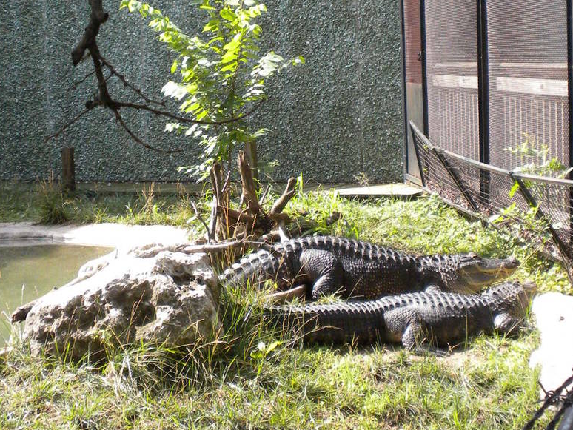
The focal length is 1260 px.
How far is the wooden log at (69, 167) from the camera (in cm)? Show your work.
Opposite edges: (66, 146), (69, 194)
Real span ≈ 40.7 cm
Span in the image = √((69 − 66)² + (194 − 146)²) = 48 px
Depth = focal length × real span ÷ span in the image = 1260 × 40.7 ÷ 48 = 1068.4 cm
